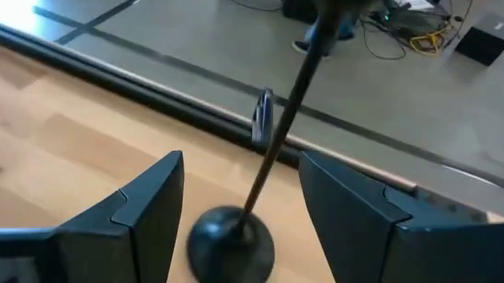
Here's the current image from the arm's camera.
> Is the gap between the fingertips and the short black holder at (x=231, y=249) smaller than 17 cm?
Yes
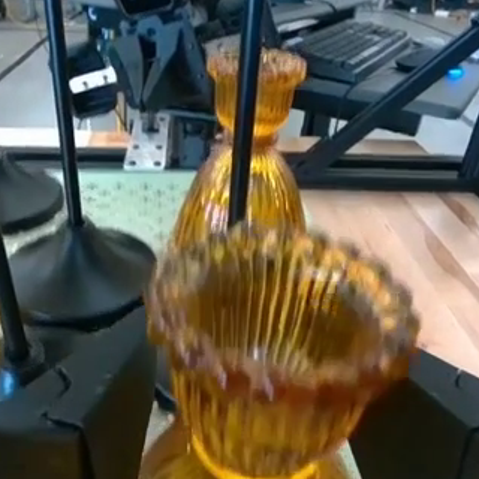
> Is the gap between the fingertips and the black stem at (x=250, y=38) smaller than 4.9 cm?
No
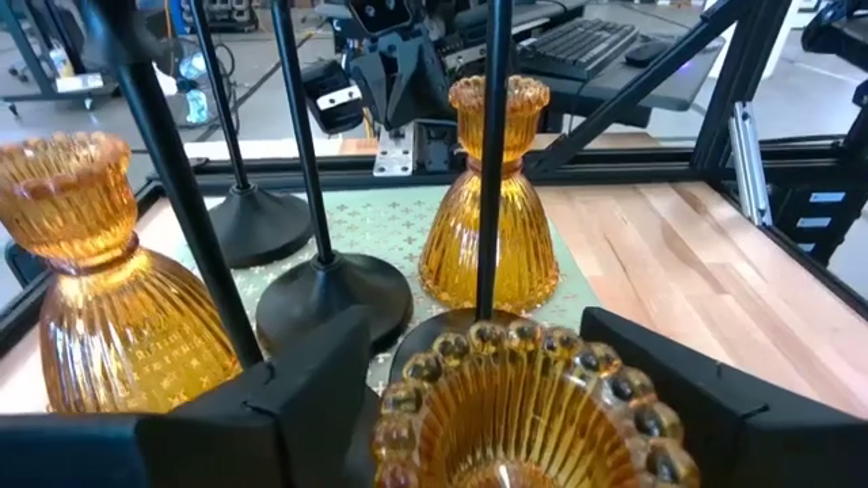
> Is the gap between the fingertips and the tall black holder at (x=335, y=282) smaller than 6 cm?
No
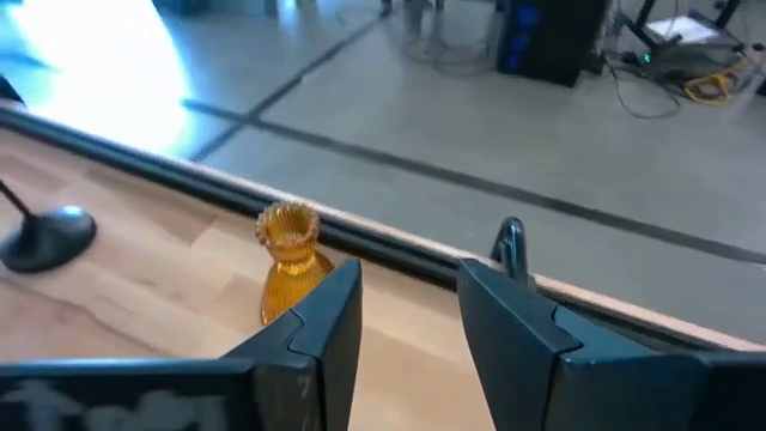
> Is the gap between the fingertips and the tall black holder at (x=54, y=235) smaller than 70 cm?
Yes
